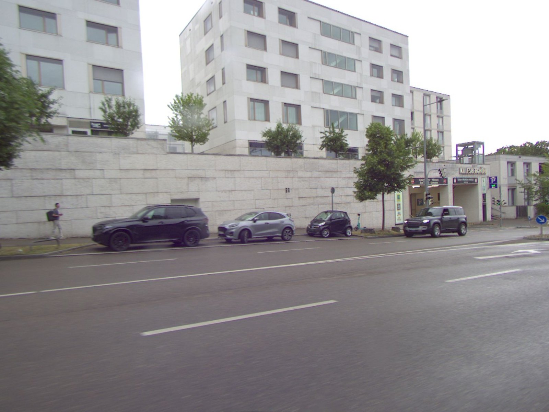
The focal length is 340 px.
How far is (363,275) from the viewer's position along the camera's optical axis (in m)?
7.47

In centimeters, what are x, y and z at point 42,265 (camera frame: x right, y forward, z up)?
(-638, 890, -158)

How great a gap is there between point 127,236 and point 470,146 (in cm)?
4522

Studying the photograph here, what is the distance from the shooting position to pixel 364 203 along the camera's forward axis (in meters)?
32.2

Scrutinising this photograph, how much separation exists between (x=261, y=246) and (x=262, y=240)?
256cm

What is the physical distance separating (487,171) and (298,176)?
34.5m

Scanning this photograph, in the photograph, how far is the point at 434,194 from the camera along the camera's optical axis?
5048 cm

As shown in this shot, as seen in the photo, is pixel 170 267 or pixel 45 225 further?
pixel 45 225

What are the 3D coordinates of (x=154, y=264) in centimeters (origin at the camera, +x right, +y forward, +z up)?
(-320, 883, -151)

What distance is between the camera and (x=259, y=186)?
25351 mm

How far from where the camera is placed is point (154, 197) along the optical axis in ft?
68.1

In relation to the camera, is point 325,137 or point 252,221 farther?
point 325,137

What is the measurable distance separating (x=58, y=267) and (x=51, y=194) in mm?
11192

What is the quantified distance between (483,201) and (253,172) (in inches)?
1391

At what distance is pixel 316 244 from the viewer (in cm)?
1448

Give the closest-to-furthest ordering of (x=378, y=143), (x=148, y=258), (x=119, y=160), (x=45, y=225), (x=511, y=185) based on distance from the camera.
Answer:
(x=148, y=258) < (x=45, y=225) < (x=119, y=160) < (x=378, y=143) < (x=511, y=185)

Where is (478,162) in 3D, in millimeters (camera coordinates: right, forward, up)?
(26018, 44973, 5328)

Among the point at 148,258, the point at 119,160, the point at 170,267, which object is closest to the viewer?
the point at 170,267

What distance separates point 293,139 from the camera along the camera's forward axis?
27495mm

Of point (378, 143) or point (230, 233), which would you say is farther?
point (378, 143)

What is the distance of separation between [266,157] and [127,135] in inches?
399

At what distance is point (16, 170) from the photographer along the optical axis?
1666cm

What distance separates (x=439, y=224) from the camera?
20875 mm
